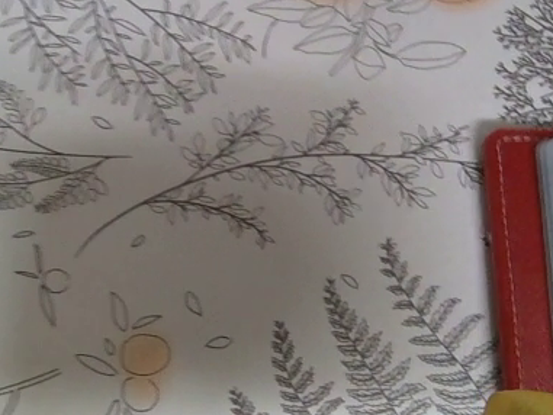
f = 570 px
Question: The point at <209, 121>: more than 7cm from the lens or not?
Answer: yes

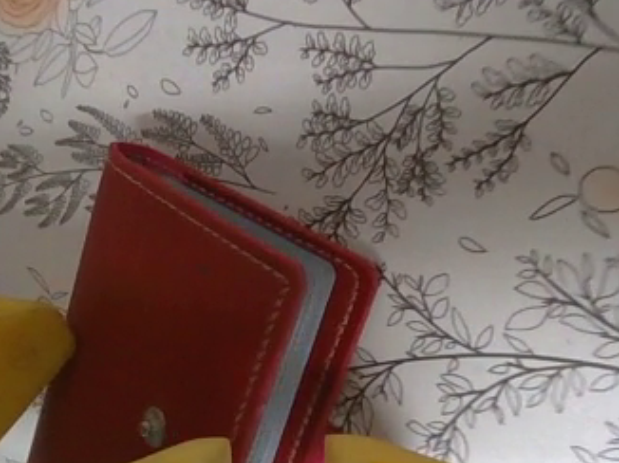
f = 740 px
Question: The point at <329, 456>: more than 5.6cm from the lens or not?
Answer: yes

